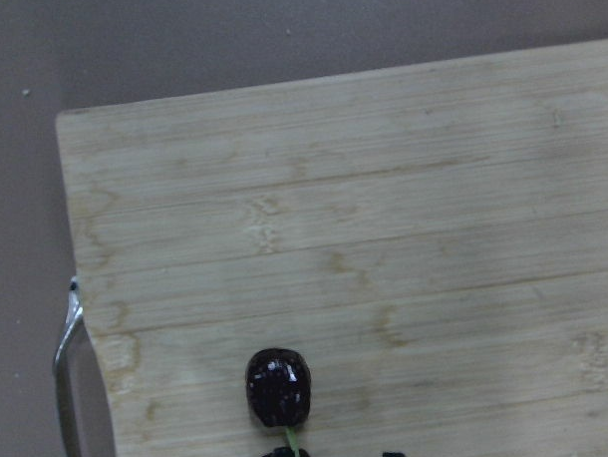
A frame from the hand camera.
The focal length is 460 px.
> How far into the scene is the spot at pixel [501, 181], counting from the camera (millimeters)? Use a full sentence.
The distance between the lens and the spot at pixel [501, 181] is 174 mm.
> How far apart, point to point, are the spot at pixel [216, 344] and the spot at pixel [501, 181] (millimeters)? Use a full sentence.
The distance of the spot at pixel [216, 344] from the spot at pixel [501, 181] is about 124 mm.
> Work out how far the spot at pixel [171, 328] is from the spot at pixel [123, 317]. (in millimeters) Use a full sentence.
Taking depth into account, the spot at pixel [171, 328] and the spot at pixel [123, 317] are 19 mm apart.
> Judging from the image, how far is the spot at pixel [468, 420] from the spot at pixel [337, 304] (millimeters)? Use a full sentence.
The distance from the spot at pixel [468, 420] to the spot at pixel [337, 304] is 67 mm.
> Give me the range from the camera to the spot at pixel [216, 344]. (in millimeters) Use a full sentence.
The spot at pixel [216, 344] has a depth from the camera of 174 mm.
